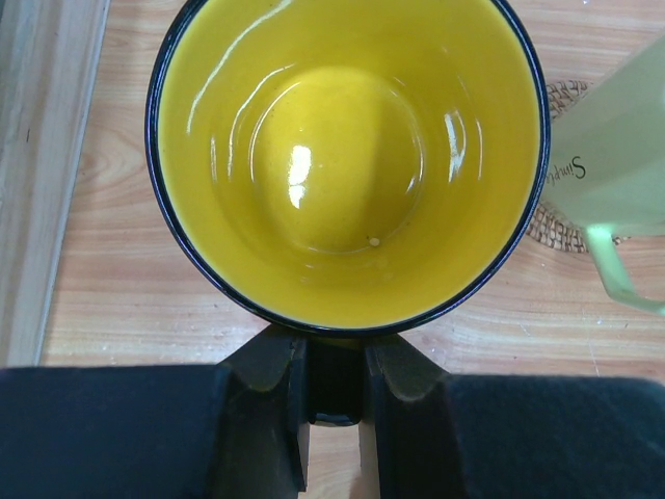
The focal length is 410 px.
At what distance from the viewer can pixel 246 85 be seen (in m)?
0.119

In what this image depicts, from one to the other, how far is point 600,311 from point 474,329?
8.0cm

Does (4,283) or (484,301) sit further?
(484,301)

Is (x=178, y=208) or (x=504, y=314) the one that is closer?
(x=178, y=208)

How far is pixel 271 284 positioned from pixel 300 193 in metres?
0.043

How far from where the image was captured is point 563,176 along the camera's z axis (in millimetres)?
192

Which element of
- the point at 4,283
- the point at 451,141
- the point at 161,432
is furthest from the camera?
the point at 4,283

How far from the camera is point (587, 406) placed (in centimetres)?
3.2

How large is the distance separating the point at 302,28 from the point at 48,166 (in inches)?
6.73

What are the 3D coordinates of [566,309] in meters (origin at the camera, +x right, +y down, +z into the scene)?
(0.139, 0.034, 0.245)

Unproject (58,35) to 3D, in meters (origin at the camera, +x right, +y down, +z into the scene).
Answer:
(-0.141, -0.109, 0.202)

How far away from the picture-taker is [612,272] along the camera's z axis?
185 mm

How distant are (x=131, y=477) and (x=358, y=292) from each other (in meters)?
0.089

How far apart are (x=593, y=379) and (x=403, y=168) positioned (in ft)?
0.377

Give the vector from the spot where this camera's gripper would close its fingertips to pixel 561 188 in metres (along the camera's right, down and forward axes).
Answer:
(0.110, -0.050, 0.048)

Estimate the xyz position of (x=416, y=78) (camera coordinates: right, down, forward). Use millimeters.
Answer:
(24, -54, 126)

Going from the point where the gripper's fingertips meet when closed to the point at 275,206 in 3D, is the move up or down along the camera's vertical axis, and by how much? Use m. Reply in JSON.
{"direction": "up", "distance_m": 0.034}

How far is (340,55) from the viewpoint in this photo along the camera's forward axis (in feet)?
0.416

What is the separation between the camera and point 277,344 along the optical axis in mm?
94

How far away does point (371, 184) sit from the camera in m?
0.143

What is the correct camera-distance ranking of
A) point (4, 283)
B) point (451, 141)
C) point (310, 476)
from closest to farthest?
point (451, 141) < point (4, 283) < point (310, 476)

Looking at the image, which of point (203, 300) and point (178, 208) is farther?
point (203, 300)

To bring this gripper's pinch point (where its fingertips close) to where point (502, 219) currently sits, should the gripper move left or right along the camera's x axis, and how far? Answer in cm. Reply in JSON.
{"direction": "right", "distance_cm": 4.1}

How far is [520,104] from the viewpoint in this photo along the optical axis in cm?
9.7

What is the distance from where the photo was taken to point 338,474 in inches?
9.08

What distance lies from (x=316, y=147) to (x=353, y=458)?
0.181 meters

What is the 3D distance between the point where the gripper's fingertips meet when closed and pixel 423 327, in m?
0.106
